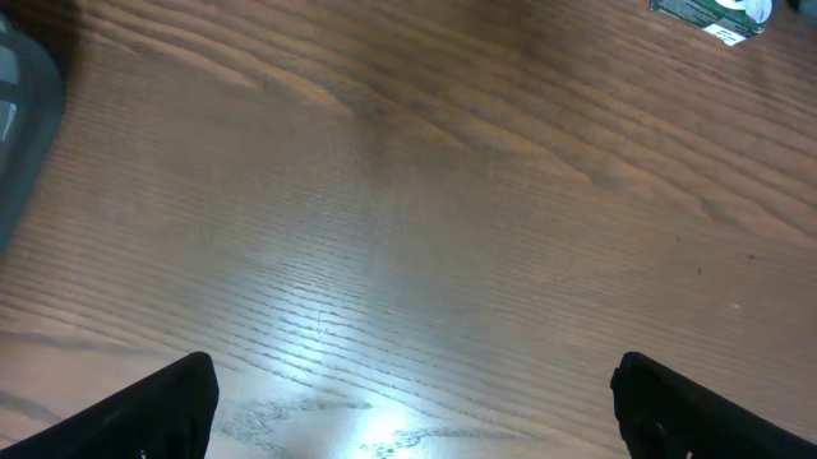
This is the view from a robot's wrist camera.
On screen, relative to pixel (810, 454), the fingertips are higher.
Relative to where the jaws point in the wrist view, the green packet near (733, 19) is 3in up.
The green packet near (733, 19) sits 10in from the camera.
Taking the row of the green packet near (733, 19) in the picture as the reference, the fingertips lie below it.
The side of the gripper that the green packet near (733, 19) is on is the right.
